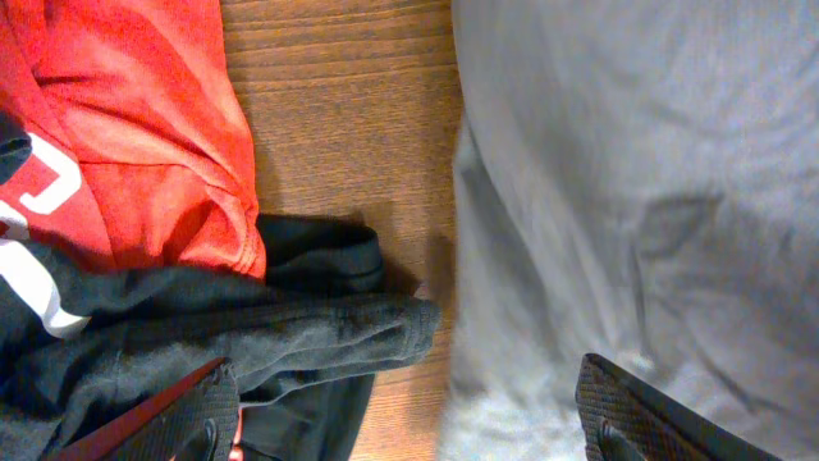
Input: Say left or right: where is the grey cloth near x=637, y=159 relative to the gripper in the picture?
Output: right
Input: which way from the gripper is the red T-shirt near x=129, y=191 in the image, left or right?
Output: left
